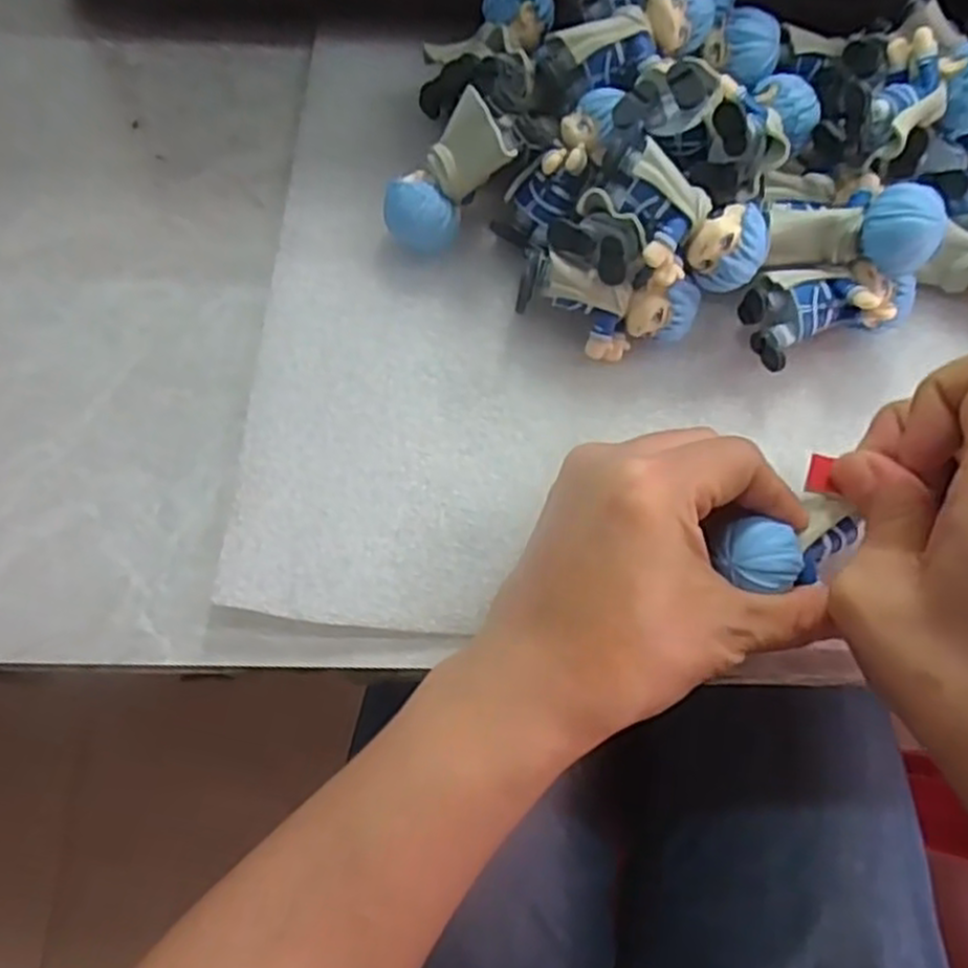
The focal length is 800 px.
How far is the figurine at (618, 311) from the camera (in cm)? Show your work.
Endpoints: (516, 299), (696, 315)
Actual span ~ 6.3 cm
Span in pixels = sqrt((696 - 516)**2 + (315 - 299)**2) = 181 px
Distance from the camera = focal length * actual span / span in pixels = 800 * 6.3 / 181 = 27.8 cm
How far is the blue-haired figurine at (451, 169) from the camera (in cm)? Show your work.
Endpoints: (496, 119), (396, 241)
Actual span ~ 5.6 cm
Span in pixels = sqrt((496 - 396)**2 + (241 - 119)**2) = 158 px
Distance from the camera = focal length * actual span / span in pixels = 800 * 5.6 / 158 = 28.4 cm
